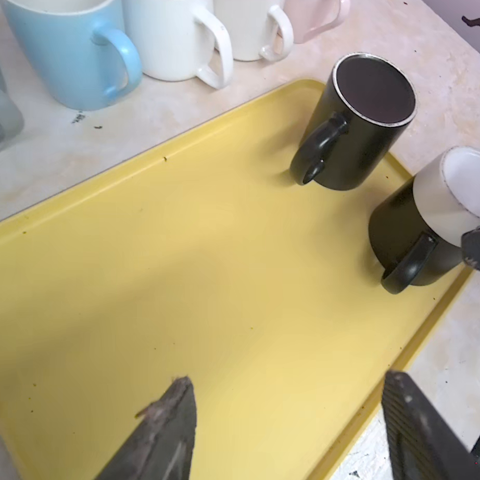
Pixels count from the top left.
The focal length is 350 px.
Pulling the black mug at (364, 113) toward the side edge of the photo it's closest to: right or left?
Right

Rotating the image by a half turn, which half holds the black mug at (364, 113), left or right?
Left

